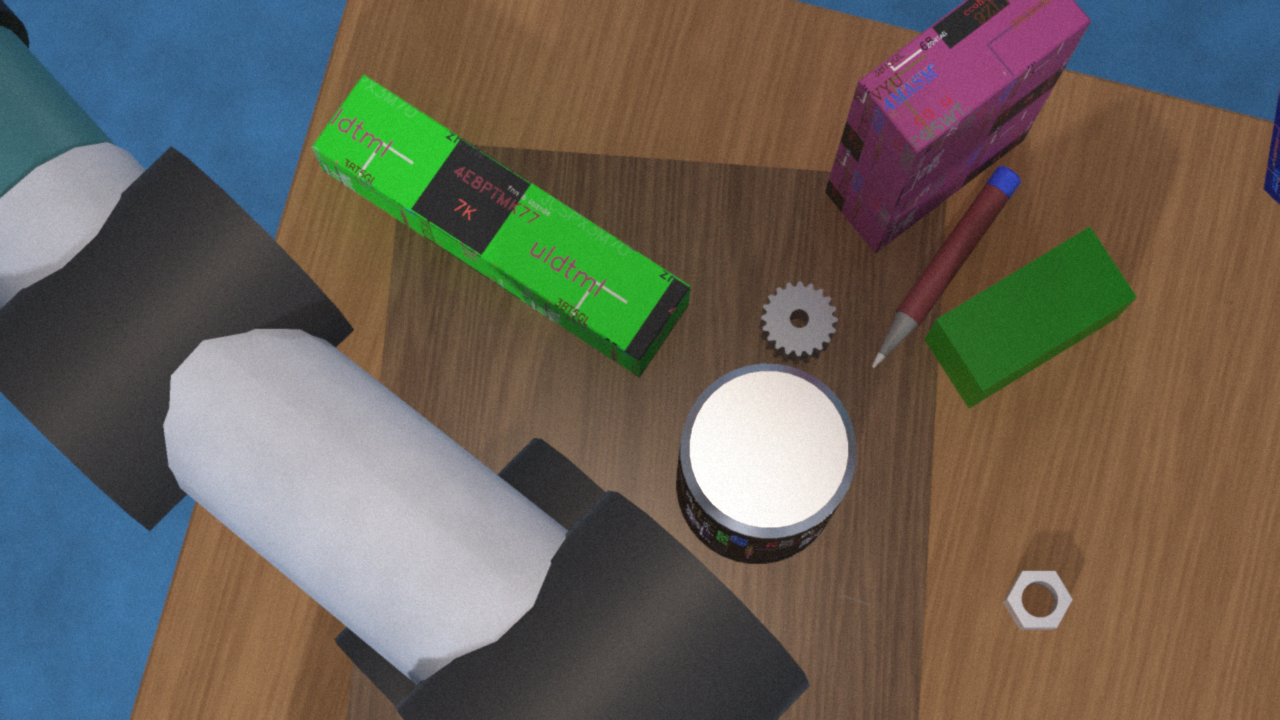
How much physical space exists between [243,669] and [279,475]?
0.841 feet

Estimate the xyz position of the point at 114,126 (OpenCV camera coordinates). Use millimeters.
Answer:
(-423, -188, 1956)

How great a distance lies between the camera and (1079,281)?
1092 millimetres

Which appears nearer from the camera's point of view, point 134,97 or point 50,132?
point 50,132

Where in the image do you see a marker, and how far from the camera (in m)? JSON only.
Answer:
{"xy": [950, 257], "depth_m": 1.128}

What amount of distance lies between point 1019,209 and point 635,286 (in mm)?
192

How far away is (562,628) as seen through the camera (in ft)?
2.730

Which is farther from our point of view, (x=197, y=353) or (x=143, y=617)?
(x=143, y=617)

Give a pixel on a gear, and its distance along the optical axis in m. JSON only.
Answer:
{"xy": [801, 309], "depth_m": 1.115}

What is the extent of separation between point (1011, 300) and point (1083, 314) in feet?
0.107

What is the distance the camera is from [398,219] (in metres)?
1.143

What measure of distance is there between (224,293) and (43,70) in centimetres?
14.2

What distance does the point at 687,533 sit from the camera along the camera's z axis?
111.7 centimetres

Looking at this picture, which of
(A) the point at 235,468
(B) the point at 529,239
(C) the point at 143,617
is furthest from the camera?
(C) the point at 143,617

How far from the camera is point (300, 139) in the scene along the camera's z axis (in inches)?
76.93

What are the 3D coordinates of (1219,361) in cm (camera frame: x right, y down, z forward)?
(27.1, 0.1, 113.4)

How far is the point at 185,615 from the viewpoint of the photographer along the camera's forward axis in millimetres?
1110

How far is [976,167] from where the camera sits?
3.681 feet

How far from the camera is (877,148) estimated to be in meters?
1.018
